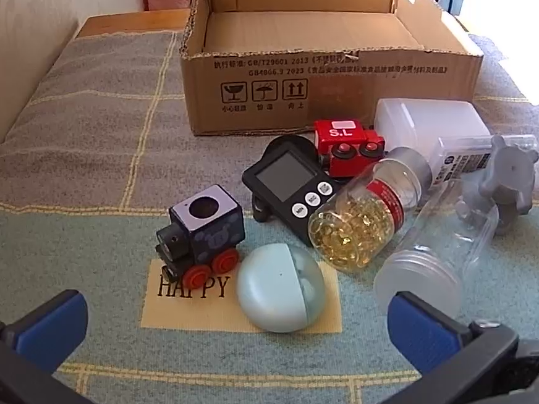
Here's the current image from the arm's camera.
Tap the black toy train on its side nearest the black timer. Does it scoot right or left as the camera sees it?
left
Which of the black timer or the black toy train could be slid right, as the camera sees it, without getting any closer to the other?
the black timer
